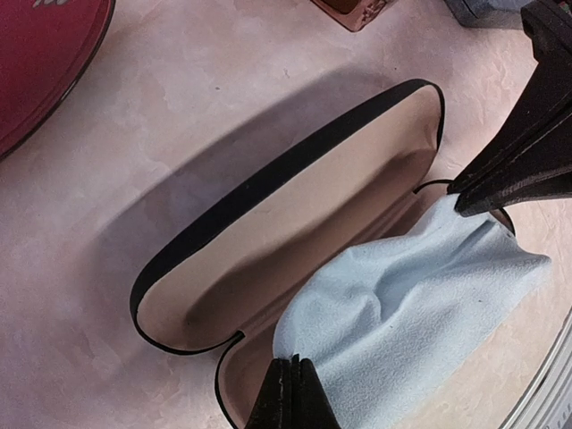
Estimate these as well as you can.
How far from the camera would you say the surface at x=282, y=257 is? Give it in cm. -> 12.7cm or so.
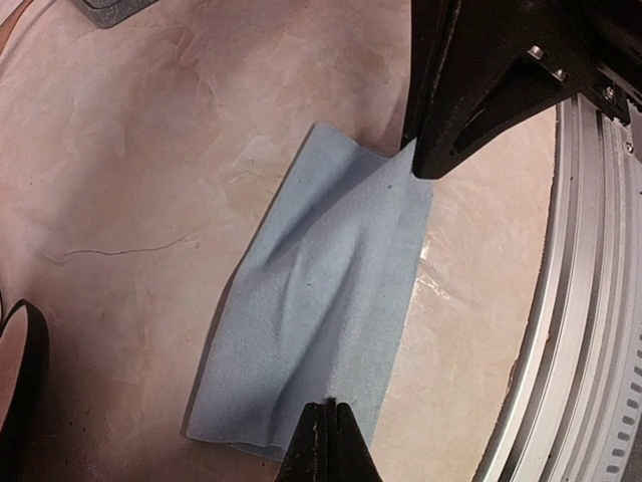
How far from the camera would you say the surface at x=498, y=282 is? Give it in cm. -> 15.2cm or so.
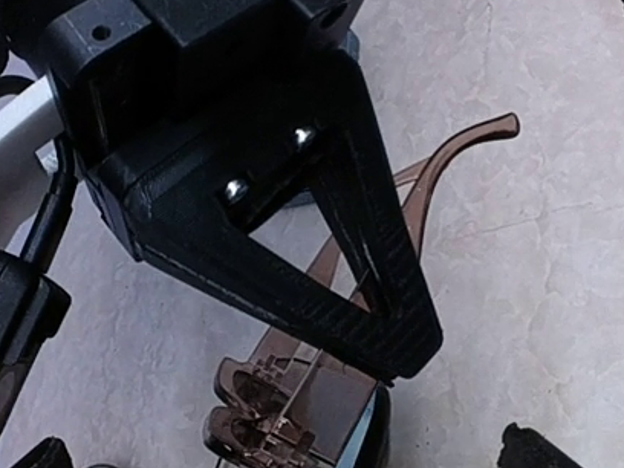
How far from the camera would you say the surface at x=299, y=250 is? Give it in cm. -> 39.5cm or so.
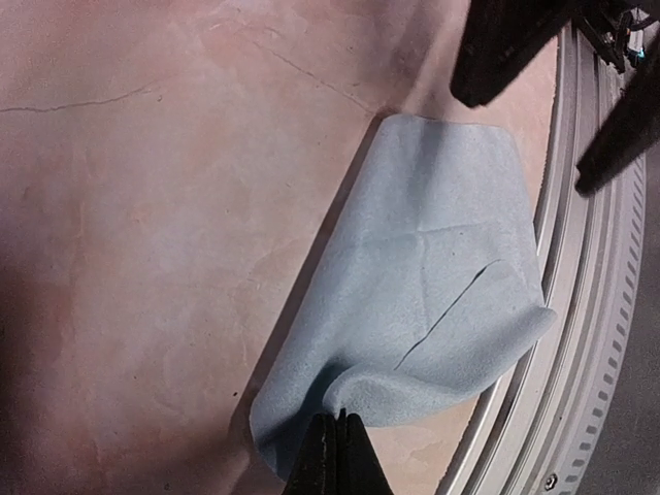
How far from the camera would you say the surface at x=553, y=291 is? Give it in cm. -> 15.1cm or so.
